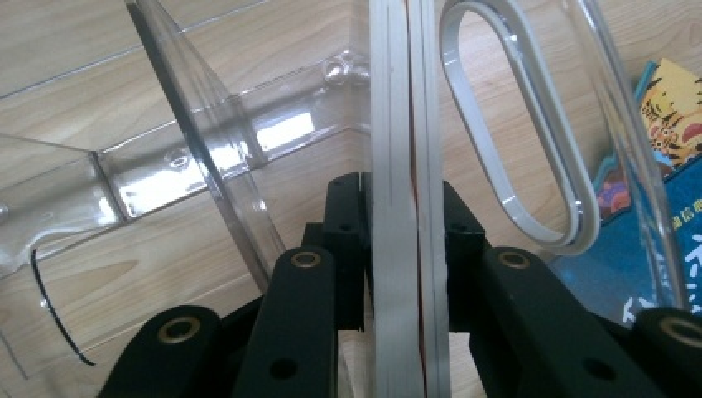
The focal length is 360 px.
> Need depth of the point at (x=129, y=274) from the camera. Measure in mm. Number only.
200
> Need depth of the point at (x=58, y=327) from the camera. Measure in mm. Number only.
197
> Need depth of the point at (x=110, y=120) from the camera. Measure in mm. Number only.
196
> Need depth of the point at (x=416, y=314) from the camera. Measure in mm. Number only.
72
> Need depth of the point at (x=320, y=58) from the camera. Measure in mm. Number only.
208
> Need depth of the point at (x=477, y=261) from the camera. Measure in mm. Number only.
80
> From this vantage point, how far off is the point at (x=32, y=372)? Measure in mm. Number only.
196
